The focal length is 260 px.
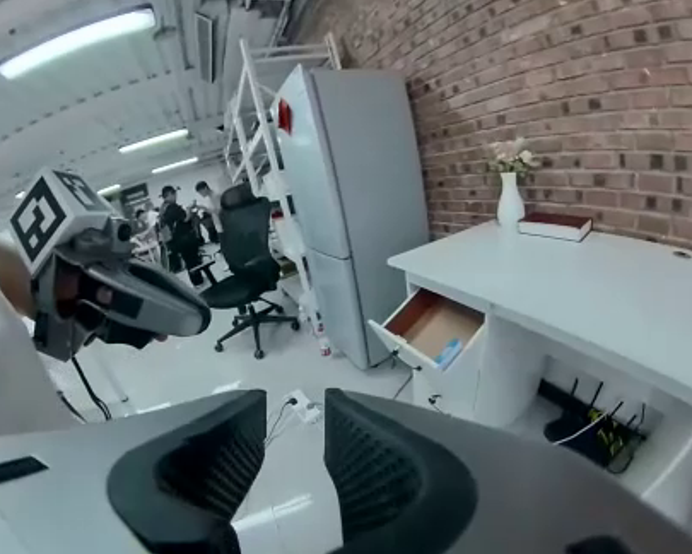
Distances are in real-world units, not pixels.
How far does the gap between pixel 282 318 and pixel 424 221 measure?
131.8cm

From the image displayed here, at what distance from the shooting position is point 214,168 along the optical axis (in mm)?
4159

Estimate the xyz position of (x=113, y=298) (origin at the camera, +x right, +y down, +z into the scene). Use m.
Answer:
(-0.176, 0.020, 0.149)

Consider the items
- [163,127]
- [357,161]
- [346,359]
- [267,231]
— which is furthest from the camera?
[163,127]

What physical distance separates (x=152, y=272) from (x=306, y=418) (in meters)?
1.25

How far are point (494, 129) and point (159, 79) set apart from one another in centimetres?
374.7

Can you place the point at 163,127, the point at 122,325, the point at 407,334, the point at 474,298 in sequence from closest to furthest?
the point at 122,325, the point at 474,298, the point at 407,334, the point at 163,127

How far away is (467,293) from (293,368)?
1.28 m

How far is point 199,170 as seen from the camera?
4027mm

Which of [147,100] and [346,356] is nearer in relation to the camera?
[346,356]

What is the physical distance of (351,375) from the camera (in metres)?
1.50

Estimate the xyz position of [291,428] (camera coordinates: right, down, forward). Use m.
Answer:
(-0.248, 0.767, 1.191)

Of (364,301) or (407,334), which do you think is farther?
(364,301)

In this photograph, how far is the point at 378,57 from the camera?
1283mm

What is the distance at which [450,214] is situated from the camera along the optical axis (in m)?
1.36

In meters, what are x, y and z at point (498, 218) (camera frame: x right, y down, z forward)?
(0.702, -0.256, 1.128)

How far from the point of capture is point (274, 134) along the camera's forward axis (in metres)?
1.63

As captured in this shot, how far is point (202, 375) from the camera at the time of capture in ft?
5.30

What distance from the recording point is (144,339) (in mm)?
202

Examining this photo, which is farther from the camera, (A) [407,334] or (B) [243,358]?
(B) [243,358]

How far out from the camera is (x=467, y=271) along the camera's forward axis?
741mm

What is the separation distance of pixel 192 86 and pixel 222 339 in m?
3.58

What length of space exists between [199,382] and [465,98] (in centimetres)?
226.8
